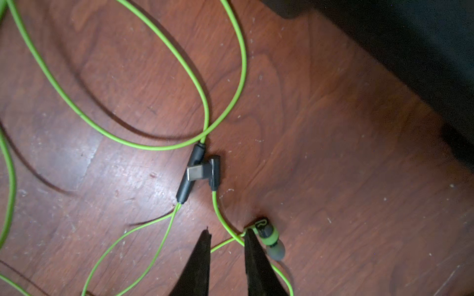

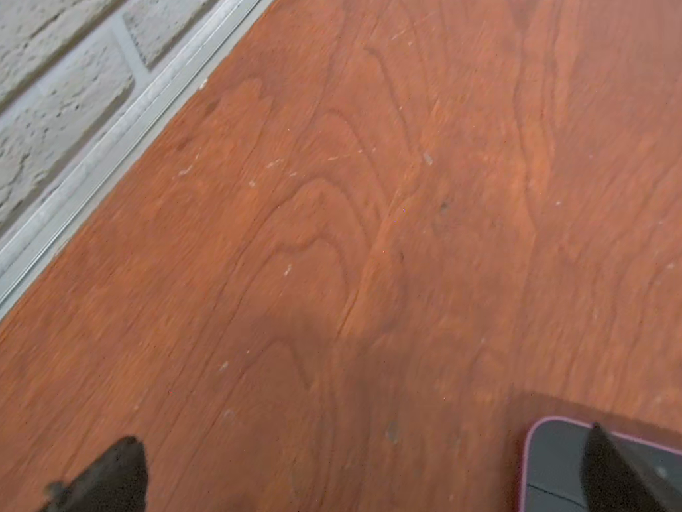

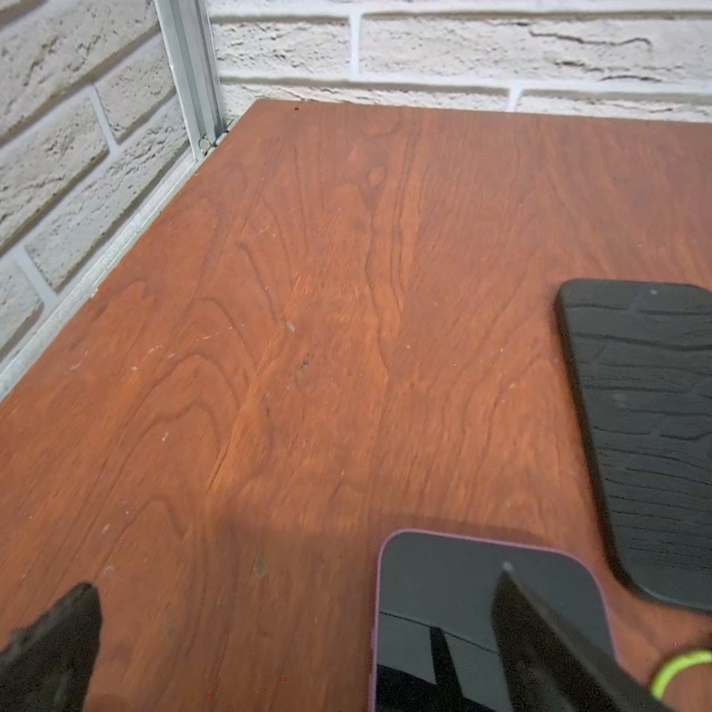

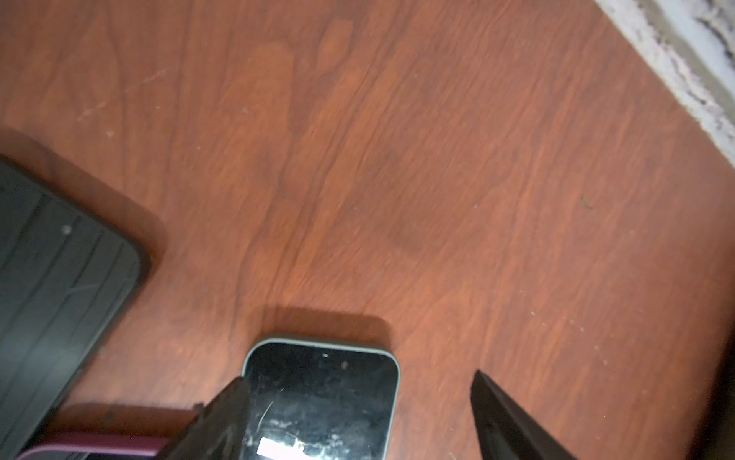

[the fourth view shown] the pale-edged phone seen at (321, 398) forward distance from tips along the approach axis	15 mm
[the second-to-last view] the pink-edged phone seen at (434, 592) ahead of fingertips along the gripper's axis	26 mm
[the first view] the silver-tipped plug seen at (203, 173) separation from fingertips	39 mm
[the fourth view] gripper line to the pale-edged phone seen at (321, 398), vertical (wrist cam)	down 32 mm
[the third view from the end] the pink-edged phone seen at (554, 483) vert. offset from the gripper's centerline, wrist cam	down 55 mm
